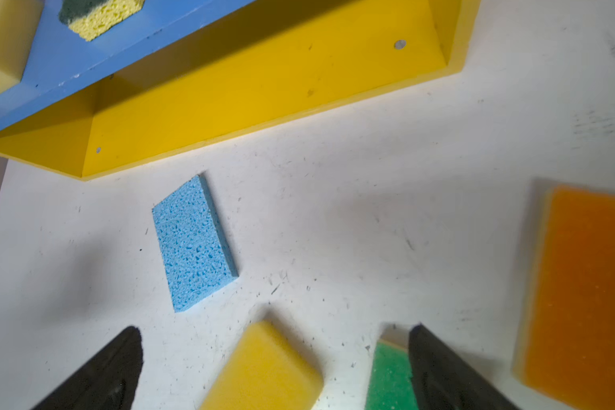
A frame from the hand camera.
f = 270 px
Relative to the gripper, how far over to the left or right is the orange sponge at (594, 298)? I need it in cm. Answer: right: 17.8
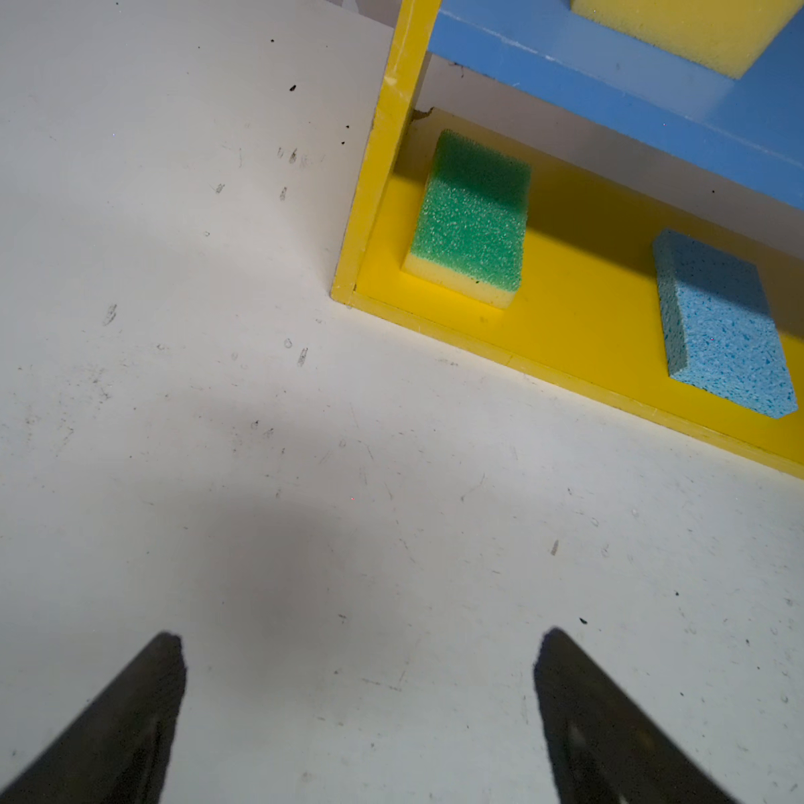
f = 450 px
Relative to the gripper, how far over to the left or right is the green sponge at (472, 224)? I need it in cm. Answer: right: 7.0
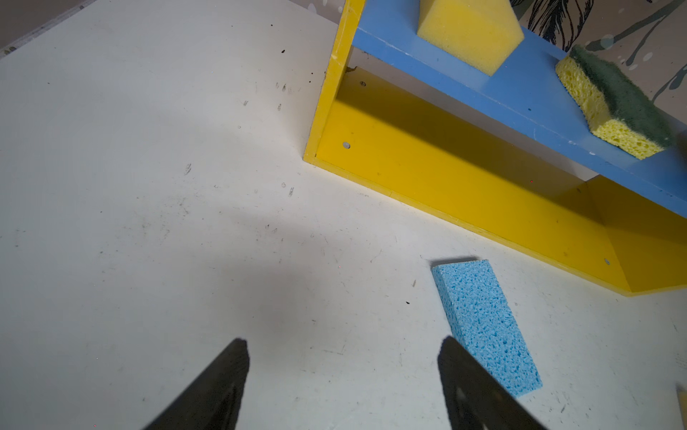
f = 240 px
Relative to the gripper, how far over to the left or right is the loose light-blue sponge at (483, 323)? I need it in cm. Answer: right: 14.4
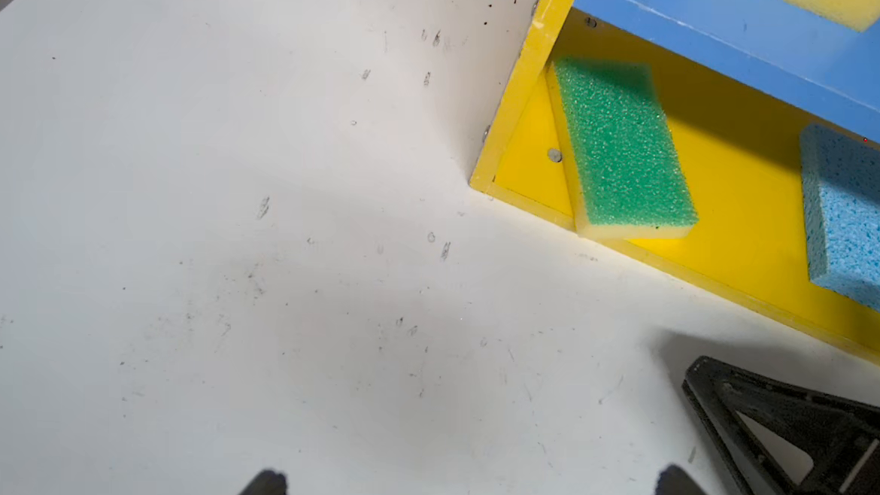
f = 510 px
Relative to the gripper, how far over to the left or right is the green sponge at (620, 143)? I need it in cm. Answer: right: 9.2
